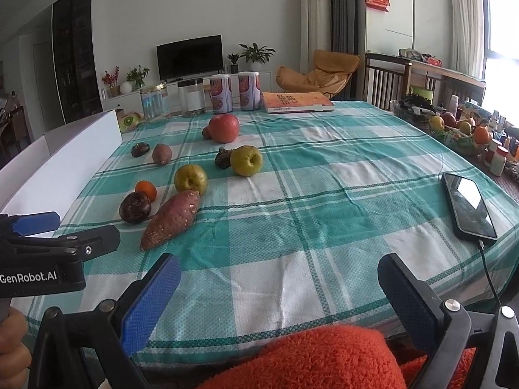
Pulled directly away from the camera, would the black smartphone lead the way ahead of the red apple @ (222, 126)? no
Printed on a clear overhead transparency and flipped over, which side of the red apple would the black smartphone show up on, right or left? left
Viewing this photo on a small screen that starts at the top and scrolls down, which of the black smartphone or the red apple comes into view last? the black smartphone
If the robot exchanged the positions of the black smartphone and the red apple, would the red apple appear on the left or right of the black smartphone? right
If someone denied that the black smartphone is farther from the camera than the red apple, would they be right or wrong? right
